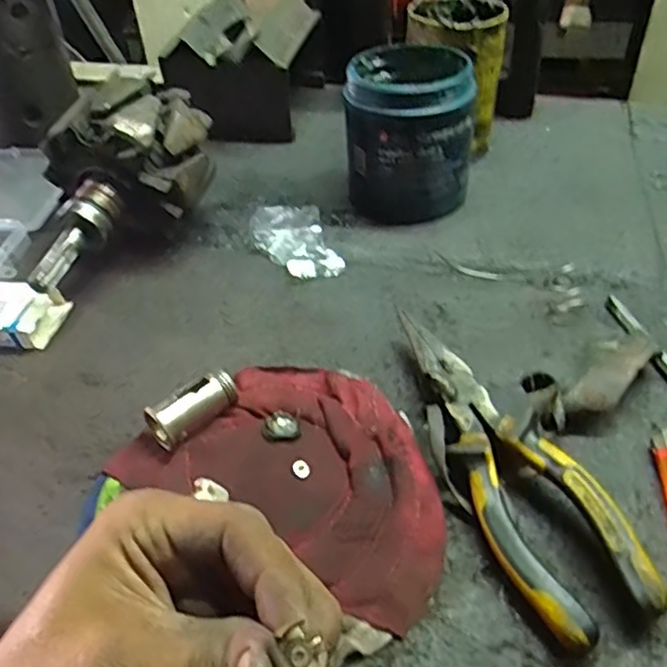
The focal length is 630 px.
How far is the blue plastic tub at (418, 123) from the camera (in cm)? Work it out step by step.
Opposite edges: (409, 44), (409, 223)
Physical span ≈ 13.4 cm
Apparent span = 223 - 44 = 179 px
Distance from the camera = focal length · physical span / apparent span = 630 · 13.4 / 179 = 47.2 cm
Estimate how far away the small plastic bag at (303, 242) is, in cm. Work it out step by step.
Opposite edges: (251, 216), (344, 270)
Physical span ≈ 7.6 cm
Apparent span = √((344 - 251)² + (270 - 216)²) = 108 px
Distance from the camera = focal length · physical span / apparent span = 630 · 7.6 / 108 = 44.3 cm
